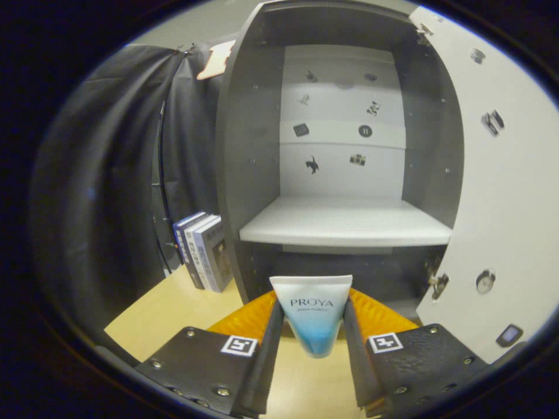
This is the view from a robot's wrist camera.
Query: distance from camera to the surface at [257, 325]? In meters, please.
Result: About 0.090 m.
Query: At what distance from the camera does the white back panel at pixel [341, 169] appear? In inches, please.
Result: About 19.1 in.
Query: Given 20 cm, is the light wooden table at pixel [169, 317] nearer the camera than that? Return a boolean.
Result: False
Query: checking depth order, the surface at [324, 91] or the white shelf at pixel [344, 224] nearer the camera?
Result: The white shelf at pixel [344, 224].
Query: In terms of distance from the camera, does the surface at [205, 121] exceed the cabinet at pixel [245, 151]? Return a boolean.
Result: True
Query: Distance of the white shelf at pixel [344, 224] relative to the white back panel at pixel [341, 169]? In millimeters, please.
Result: About 264 mm.
